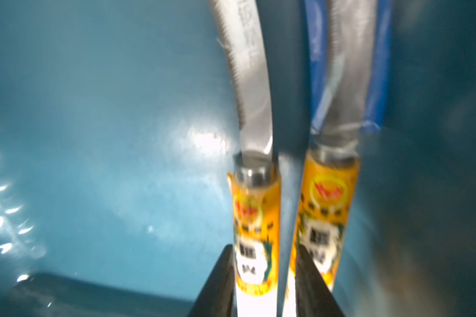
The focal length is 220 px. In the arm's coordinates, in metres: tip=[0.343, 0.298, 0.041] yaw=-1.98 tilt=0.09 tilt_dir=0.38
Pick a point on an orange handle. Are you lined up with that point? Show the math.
Orange handle: at (256, 201)
Where the gripper would land: (265, 254)
Gap right in the picture ≈ -0.004 m
Gap up in the picture ≈ 0.027 m
Picture right, in the arm's axes = (cos(yaw), sin(yaw)) = (cos(-1.98), sin(-1.98)) = (-0.398, -0.917)
Picture up, in the arm's axes = (-sin(yaw), cos(yaw)) = (0.917, -0.398)
Move = gap right · picture right + gap up · picture up = -0.004 · (-0.398, -0.917) + 0.027 · (0.917, -0.398) = (0.026, -0.007) m
Goal = tip + move = (0.343, 0.298) + (0.026, -0.007) = (0.369, 0.291) m
Distance to move = √(0.026² + (-0.007)²) = 0.027 m
Lined up (within 0.02 m)? 0.027 ≥ 0.02, so no
